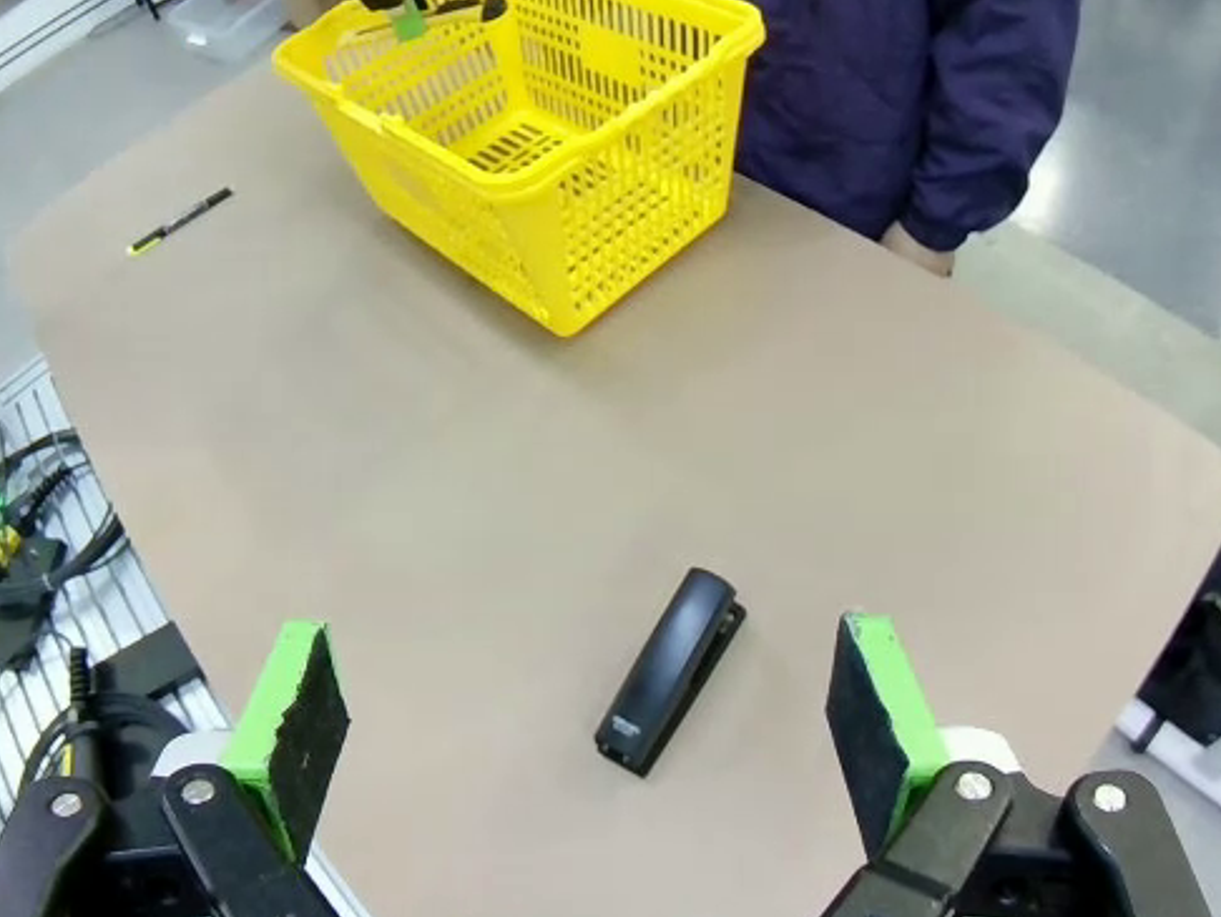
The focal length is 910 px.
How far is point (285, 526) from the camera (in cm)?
64.0
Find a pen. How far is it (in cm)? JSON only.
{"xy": [217, 194], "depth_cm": 94.7}
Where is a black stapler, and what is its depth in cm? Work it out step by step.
Position in the image: (687, 644)
Edge pixels: (616, 763), (724, 581)
Size in pixels = sqrt((724 - 616)**2 + (763 - 581)**2) = 212 px
True size ~ 11.7 cm
Depth = focal length * true size / size in pixels = 910 * 11.7 / 212 = 50.2 cm
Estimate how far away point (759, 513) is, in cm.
57.5
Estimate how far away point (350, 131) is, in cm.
70.3
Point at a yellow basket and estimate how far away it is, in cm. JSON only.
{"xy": [586, 162], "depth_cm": 56.4}
